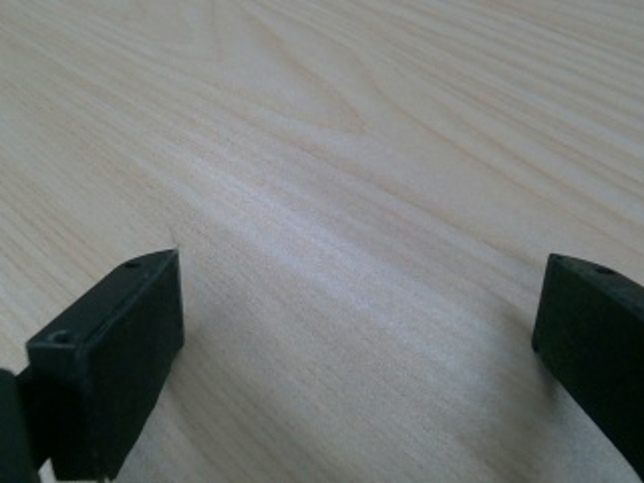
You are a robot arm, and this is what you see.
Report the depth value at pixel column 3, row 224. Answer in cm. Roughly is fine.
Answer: ~12 centimetres
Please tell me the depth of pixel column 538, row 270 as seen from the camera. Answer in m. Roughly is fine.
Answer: ~0.11 metres
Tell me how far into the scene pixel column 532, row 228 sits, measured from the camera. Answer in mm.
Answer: ~118 millimetres
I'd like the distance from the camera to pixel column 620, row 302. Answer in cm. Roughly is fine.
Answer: ~7 centimetres
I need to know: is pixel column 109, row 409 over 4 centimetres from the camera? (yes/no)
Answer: Yes
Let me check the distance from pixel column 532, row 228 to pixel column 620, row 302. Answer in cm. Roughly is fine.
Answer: ~5 centimetres
